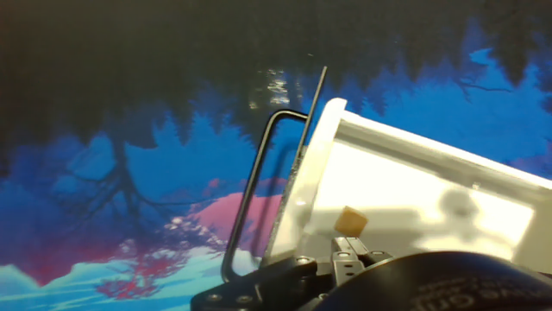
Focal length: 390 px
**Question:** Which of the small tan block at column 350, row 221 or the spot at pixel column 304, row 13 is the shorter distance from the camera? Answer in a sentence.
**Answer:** Between the small tan block at column 350, row 221 and the spot at pixel column 304, row 13, the one that comes first in depth is the small tan block at column 350, row 221.

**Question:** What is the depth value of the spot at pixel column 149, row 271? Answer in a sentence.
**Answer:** In this image, the depth of the spot at pixel column 149, row 271 is roughly 0.437 m.

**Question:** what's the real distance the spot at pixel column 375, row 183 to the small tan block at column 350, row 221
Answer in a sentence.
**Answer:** The real-world distance between the spot at pixel column 375, row 183 and the small tan block at column 350, row 221 is approximately 0.039 m.

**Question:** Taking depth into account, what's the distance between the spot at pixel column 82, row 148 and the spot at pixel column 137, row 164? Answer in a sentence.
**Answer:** From the spot at pixel column 82, row 148 to the spot at pixel column 137, row 164 it is 0.063 m.

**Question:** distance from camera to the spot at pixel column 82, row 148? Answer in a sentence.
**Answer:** The z-distance from the camera to the spot at pixel column 82, row 148 is 0.432 m.

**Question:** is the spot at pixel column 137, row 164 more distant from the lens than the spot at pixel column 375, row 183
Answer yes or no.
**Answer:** yes

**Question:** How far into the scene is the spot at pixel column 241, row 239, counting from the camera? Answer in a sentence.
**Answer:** Seen from the camera, the spot at pixel column 241, row 239 lies at a depth of 0.433 m.

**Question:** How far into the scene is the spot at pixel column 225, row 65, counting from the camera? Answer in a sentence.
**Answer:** Looking through the camera, the spot at pixel column 225, row 65 is about 0.424 m away.

